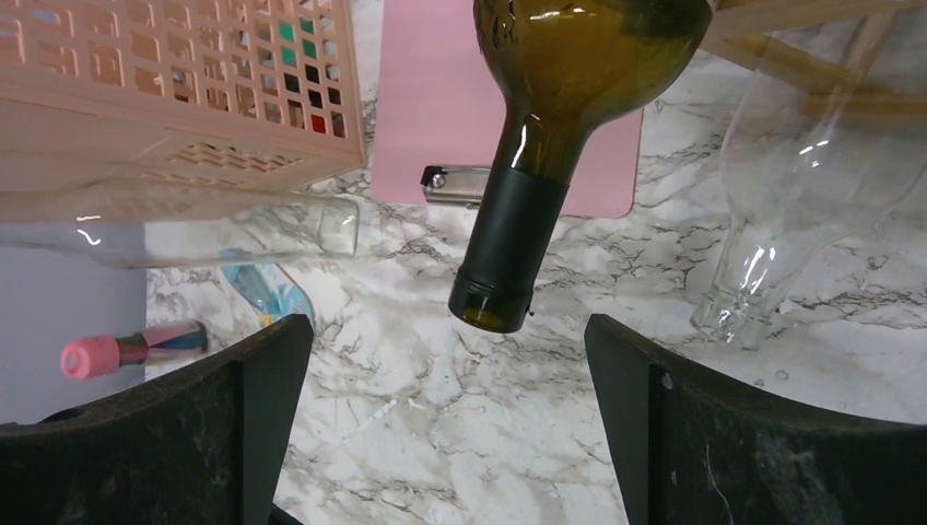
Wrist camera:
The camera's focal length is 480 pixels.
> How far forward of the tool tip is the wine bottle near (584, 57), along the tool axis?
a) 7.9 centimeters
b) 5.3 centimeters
b)
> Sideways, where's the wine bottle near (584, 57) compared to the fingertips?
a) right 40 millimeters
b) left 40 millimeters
a)
